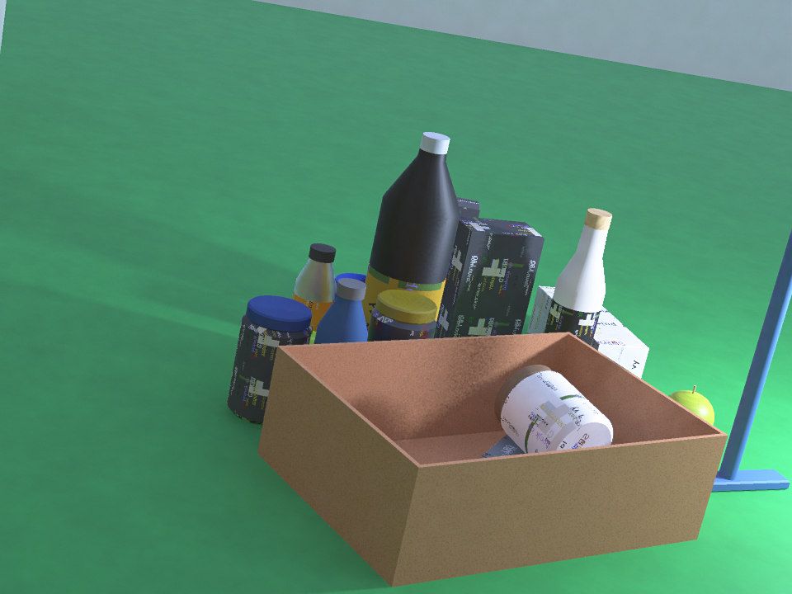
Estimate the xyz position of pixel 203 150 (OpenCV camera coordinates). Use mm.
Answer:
(-326, -248, 2612)

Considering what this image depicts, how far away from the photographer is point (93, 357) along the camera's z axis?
1.715 meters

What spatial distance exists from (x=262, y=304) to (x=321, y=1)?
2647 millimetres

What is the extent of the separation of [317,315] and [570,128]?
1.720 meters

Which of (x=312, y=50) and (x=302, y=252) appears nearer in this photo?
(x=302, y=252)

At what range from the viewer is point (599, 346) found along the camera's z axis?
74.35 inches

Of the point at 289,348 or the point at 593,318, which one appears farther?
the point at 593,318

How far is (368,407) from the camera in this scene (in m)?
1.622

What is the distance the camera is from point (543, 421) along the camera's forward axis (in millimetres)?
1552

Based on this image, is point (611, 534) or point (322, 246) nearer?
point (611, 534)

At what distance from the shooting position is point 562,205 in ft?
9.006

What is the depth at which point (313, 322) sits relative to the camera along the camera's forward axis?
178.1cm

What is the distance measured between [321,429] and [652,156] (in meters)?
1.966

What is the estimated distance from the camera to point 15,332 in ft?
5.701

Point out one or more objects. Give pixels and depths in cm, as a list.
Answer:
- box (488, 278): 189.0 cm

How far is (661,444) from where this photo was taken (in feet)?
4.917

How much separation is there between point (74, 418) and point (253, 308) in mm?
214

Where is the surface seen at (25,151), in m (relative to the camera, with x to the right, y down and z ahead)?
(-0.577, -0.226, 2.400)
